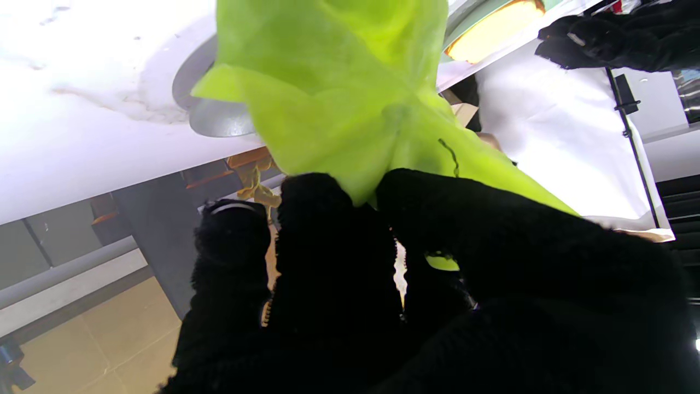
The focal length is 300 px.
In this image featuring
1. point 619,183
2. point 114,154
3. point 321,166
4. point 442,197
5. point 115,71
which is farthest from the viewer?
point 619,183

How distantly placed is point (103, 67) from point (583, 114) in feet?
6.72

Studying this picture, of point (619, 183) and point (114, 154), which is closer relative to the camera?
point (114, 154)

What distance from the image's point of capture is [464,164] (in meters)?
0.10

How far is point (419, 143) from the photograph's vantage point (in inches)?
4.15

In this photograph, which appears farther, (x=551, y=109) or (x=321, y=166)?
(x=551, y=109)

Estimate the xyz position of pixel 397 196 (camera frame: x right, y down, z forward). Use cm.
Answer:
(1.3, 0.0, 8.9)

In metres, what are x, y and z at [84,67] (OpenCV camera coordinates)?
(-0.134, -0.064, 0.148)

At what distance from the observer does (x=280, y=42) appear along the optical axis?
10.3cm

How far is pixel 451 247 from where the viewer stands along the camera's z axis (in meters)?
0.07

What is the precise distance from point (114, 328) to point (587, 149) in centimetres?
207.0

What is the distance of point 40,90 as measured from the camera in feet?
0.49

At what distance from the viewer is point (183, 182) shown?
43.5 centimetres

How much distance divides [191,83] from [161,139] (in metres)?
0.10

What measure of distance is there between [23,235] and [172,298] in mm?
174

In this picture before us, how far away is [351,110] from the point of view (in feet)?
0.34

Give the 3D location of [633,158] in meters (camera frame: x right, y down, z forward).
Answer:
(1.538, -0.201, 1.615)

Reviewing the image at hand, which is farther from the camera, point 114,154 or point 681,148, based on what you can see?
point 681,148

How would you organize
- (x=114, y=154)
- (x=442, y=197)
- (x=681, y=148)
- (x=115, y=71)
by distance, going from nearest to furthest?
1. (x=442, y=197)
2. (x=115, y=71)
3. (x=114, y=154)
4. (x=681, y=148)

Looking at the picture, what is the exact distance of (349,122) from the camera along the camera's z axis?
0.10m

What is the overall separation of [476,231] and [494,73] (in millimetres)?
1911

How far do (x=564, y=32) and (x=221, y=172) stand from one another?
45.9cm

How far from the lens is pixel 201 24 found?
0.510 feet
